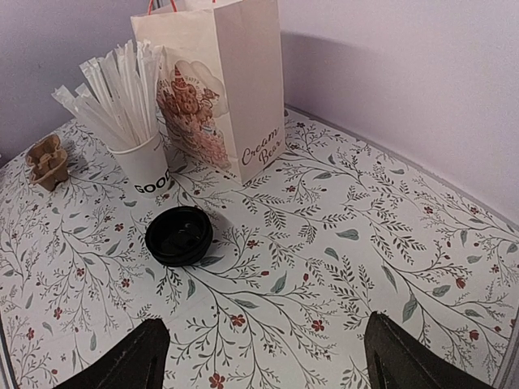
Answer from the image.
Q1. Determine how far the end effector tips are from the paper bag near (220,88). A rough figure will do.
A1. Around 12 inches to the paper bag near (220,88).

Q2. Say how far the tool tip is from the cup near (143,162). A rough figure will do.
A2. It's 14 inches.

Q3. need to line the fingers up with the black lid near (179,235), which way, left or right?
A3. Confirmed: left.

Q4. What is the distance between the camera and the black lid near (179,235)? A rough figure will do.
A4. Estimated at 14 inches.

